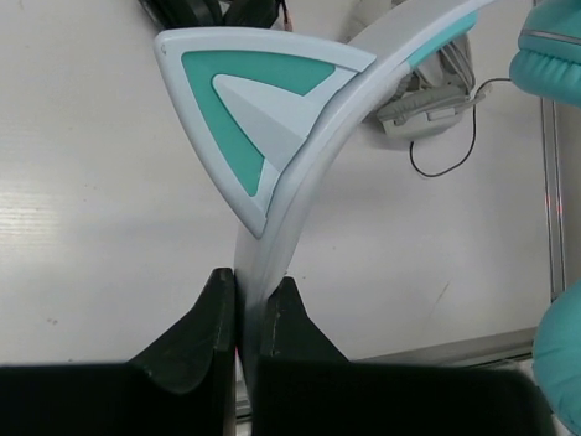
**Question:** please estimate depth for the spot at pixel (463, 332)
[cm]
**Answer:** 67.4 centimetres

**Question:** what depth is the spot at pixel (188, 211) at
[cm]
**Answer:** 50.1 centimetres

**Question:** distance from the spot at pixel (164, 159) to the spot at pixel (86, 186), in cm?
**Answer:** 8.1 centimetres

